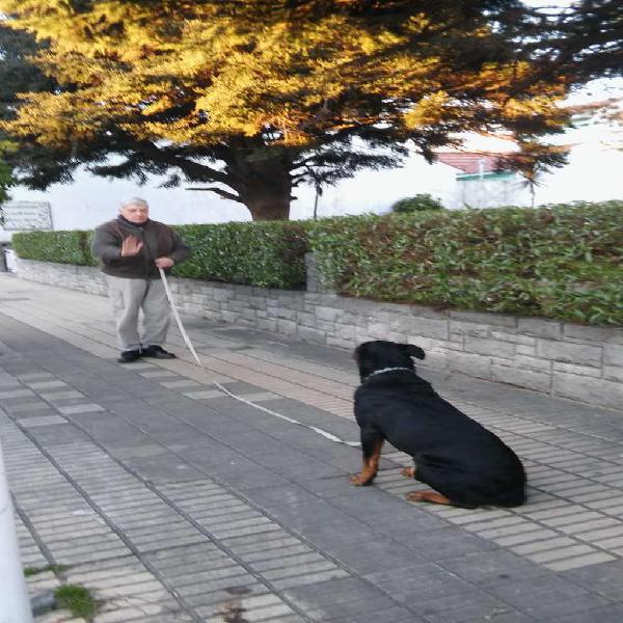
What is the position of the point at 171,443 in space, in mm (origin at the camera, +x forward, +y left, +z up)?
(5910, 964, -913)

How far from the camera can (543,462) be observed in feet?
17.4

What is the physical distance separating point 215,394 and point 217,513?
10.7 ft

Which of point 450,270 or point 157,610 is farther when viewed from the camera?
point 450,270

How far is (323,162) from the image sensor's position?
16875 millimetres

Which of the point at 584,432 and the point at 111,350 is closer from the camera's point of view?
the point at 584,432

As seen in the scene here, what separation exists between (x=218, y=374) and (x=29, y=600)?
18.6 ft

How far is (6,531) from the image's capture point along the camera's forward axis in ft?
8.96

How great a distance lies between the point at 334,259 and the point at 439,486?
19.5 ft

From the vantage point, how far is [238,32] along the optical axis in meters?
7.74

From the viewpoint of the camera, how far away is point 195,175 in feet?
57.5

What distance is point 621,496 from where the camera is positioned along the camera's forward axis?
460 centimetres

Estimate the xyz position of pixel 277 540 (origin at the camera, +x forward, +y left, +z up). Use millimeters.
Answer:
(4059, 160, -1085)

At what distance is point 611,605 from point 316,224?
25.2ft

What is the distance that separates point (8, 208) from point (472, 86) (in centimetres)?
2245

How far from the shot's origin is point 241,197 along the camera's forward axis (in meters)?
17.6

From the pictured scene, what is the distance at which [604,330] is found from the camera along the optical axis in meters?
6.69

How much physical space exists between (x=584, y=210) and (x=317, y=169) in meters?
10.7

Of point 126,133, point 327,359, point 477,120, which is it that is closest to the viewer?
point 327,359

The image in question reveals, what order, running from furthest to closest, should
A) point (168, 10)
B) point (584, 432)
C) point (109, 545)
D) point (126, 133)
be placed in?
point (126, 133) > point (168, 10) > point (584, 432) > point (109, 545)

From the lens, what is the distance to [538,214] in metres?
7.47

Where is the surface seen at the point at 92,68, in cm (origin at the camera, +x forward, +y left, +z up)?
(1348, 344, 383)

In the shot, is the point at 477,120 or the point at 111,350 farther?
the point at 477,120
